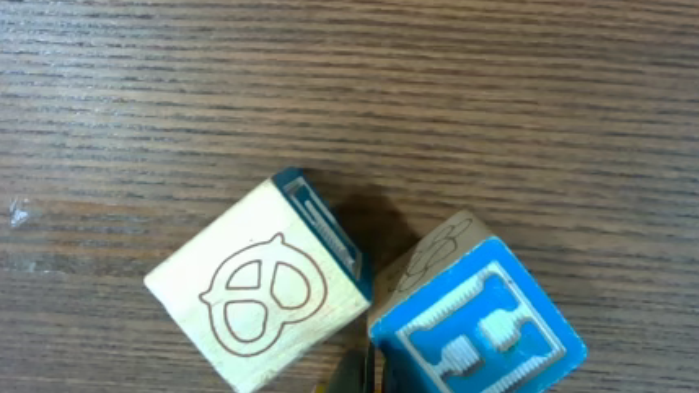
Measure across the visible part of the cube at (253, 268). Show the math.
Actual size ≈ 2.8 cm
Edges: (216, 219), (311, 344)
Apparent size = √((311 − 216)² + (344 − 219)²) = 157 px
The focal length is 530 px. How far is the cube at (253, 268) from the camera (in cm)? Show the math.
Distance from the camera = focal length × actual size / apparent size = 530 × 2.8 / 157 = 9.5 cm
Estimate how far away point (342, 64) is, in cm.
12.0
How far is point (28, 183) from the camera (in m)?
0.123
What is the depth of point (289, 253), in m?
0.093
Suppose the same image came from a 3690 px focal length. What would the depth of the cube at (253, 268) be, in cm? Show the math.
Distance from the camera = focal length × actual size / apparent size = 3690 × 2.8 / 157 = 65.8 cm
